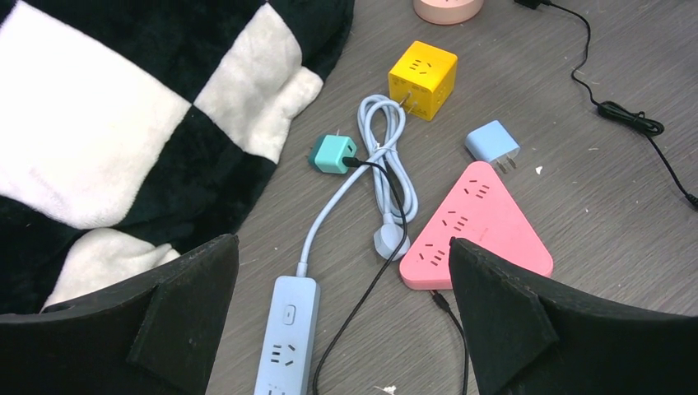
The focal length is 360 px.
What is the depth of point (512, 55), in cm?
46.4
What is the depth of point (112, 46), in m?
0.305
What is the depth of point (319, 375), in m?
0.344
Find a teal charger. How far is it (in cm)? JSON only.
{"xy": [335, 147], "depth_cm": 41.1}
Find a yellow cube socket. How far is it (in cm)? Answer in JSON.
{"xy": [422, 73], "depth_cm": 40.1}
